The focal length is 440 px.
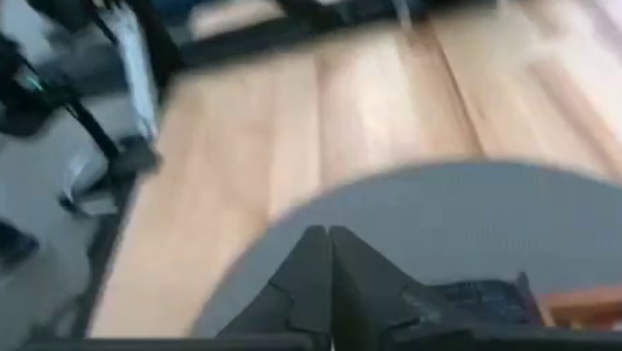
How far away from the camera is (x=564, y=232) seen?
30.2cm

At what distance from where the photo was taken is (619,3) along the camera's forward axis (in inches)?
17.90

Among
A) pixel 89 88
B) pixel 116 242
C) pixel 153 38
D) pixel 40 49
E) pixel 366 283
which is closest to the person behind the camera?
pixel 366 283

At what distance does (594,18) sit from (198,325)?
1.535 ft

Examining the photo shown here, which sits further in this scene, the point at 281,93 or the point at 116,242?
the point at 281,93

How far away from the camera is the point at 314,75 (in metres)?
0.499

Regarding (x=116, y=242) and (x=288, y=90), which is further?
(x=288, y=90)

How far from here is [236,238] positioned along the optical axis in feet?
1.203

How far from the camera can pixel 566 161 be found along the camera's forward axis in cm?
34.2

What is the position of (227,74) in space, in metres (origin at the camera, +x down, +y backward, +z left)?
(-0.127, -0.549, 0.106)

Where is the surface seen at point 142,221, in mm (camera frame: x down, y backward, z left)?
(44, -407, 159)

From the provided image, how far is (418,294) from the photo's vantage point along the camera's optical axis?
0.072 meters

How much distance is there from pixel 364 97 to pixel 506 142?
0.471 ft

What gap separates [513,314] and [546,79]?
10.98 inches

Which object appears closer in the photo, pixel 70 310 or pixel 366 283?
pixel 366 283

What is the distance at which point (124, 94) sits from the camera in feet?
1.870

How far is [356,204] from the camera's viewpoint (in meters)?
0.360

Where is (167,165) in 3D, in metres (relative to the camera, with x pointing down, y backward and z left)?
(-0.010, -0.456, 0.152)

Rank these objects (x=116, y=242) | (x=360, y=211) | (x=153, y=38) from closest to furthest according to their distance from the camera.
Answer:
(x=360, y=211), (x=116, y=242), (x=153, y=38)

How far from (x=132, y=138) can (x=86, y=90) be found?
0.534 feet

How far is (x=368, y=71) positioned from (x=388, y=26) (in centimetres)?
8.7

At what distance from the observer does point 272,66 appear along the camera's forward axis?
0.536m

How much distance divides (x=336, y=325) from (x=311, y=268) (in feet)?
0.049
